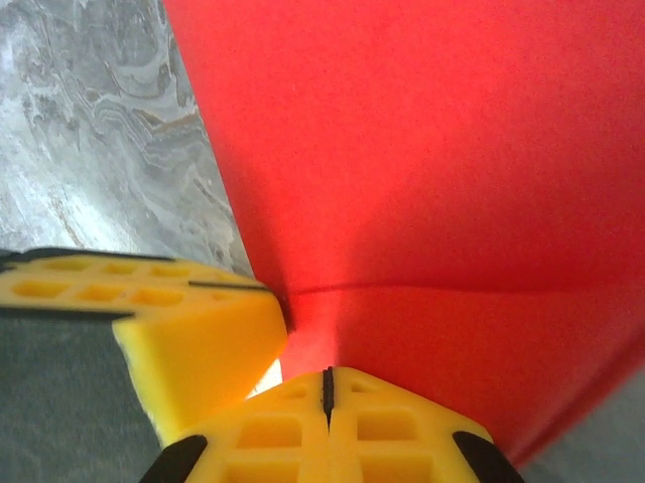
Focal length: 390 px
What's the depth of point (428, 39) in this frame? 5.9 centimeters.
For this image, determine the depth of point (623, 55). 4.4 centimeters.
Which is further into the scene, point (259, 293) or point (338, 425)? Point (259, 293).
Distance from camera to point (67, 342): does it exceed 5 centimeters? Yes.
How far would I have to move to get from point (67, 342) to point (428, 39) in a straight line? 7.9 centimeters.
What's the z-distance of point (319, 93) from the camera? 7.5 centimeters.
How far is point (254, 331) from where the picture was taken? 9.2 centimeters.
